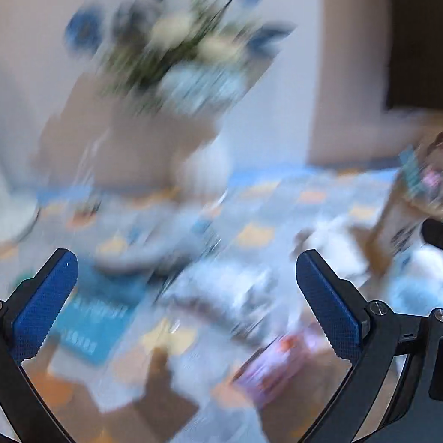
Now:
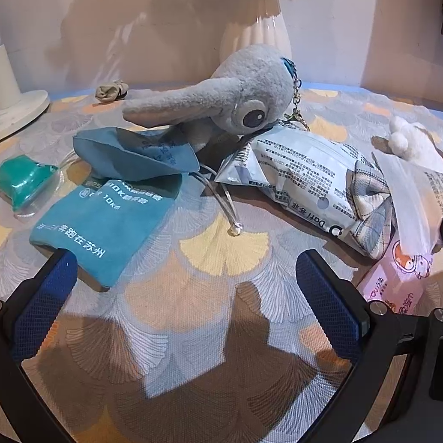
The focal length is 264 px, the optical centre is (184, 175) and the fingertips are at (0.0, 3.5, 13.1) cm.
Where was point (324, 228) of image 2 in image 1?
[228, 328]
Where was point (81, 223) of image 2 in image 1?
[79, 327]
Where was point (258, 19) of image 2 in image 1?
[198, 147]
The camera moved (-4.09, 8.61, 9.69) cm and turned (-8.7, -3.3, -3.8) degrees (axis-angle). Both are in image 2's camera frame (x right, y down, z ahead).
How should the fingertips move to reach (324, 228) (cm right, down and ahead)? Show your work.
In image 1: (228, 328)
Lens distortion: too large to triangulate
Depth ~ 15.5 cm
Right of the camera ~ 9.3 cm
Down from the camera ~ 3.5 cm
From the fingertips = (right, down, depth) - fingertips = (9.3, 3.5, 15.5) - (0.0, 3.5, 13.1) = (9.3, 0.0, 2.4) cm
Between the fingers? no
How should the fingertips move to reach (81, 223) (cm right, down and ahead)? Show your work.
In image 1: (79, 327)
Lens distortion: too large to triangulate
Depth ~ 14.6 cm
Right of the camera ~ -6.1 cm
Down from the camera ~ 2.9 cm
From the fingertips = (right, down, depth) - fingertips = (-6.1, 2.9, 14.6) - (0.0, 3.5, 13.1) = (-6.1, -0.6, 1.5) cm
Between the fingers? no
